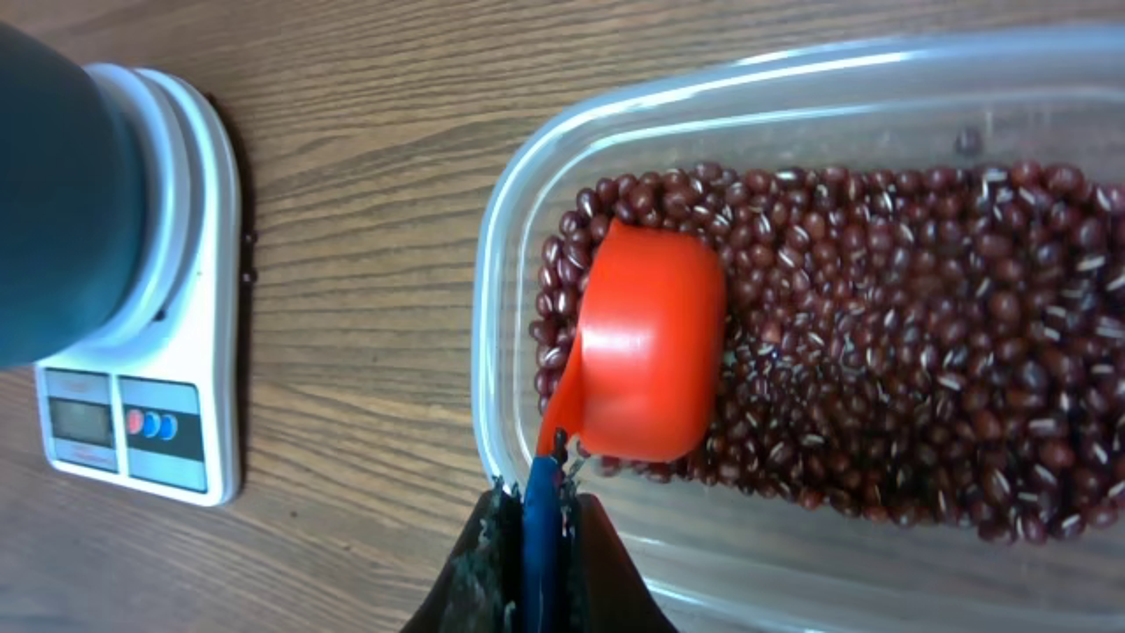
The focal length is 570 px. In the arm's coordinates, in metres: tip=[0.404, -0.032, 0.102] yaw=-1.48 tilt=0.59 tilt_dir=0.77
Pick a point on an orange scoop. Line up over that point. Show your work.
Orange scoop: at (649, 343)
Going straight down, the gripper lands at: (639, 457)
Error right in the picture ≈ 0.004 m
Error up in the picture ≈ 0.029 m
Picture right, in the arm's axes = (cos(yaw), sin(yaw)) = (cos(-1.48), sin(-1.48)) = (0.091, -0.996)
Picture up, in the arm's axes = (-sin(yaw), cos(yaw)) = (0.996, 0.091)
Move = error right · picture right + error up · picture up = 0.004 · (0.091, -0.996) + 0.029 · (0.996, 0.091) = (0.029, -0.001) m
New position = tip + move = (0.404, -0.032) + (0.029, -0.001) = (0.433, -0.033) m
Length of the move = √(0.029² + (-0.001)²) = 0.029 m
Lined up to begin with (within 0.02 m)? 0.029 ≥ 0.02, so no
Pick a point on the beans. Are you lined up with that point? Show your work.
Beans: at (914, 354)
Going straight down, the gripper lands at: (639, 457)
Error right in the picture ≈ 0.064 m
Error up in the picture ≈ 0.026 m
Picture right, in the arm's axes = (cos(yaw), sin(yaw)) = (cos(-1.48), sin(-1.48)) = (0.091, -0.996)
Picture up, in the arm's axes = (-sin(yaw), cos(yaw)) = (0.996, 0.091)
Move = error right · picture right + error up · picture up = 0.064 · (0.091, -0.996) + 0.026 · (0.996, 0.091) = (0.032, -0.061) m
New position = tip + move = (0.404, -0.032) + (0.032, -0.061) = (0.436, -0.093) m
Length of the move = √(0.032² + (-0.061)²) = 0.069 m
Lined up (within 0.02 m)? 0.069 ≥ 0.02, so no
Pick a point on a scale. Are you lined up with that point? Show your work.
Scale: at (178, 264)
Going straight down, the gripper lands at: (639, 457)
Error right in the picture ≈ -0.230 m
Error up in the picture ≈ 0.060 m
Picture right, in the arm's axes = (cos(yaw), sin(yaw)) = (cos(-1.48), sin(-1.48)) = (0.091, -0.996)
Picture up, in the arm's axes = (-sin(yaw), cos(yaw)) = (0.996, 0.091)
Move = error right · picture right + error up · picture up = -0.230 · (0.091, -0.996) + 0.060 · (0.996, 0.091) = (0.039, 0.235) m
New position = tip + move = (0.404, -0.032) + (0.039, 0.235) = (0.443, 0.203) m
Length of the move = √(0.039² + 0.235²) = 0.238 m
Lined up (within 0.02 m)? 0.238 ≥ 0.02, so no
